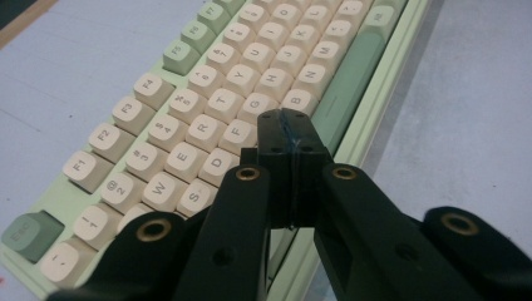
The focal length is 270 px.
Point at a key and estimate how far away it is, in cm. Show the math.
Position in the image: (85, 168)
Edges: (77, 183), (94, 156)
Size in pixels = √((94 - 77)² + (183 - 156)²) = 32 px
Actual size ≈ 1.6 cm
Distance from the camera = focal length · actual size / size in pixels = 270 · 1.6 / 32 = 13.5 cm
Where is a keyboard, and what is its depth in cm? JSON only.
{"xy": [308, 55], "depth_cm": 16.0}
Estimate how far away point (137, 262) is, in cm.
5.3
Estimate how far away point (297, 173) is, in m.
0.086
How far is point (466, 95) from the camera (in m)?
0.154
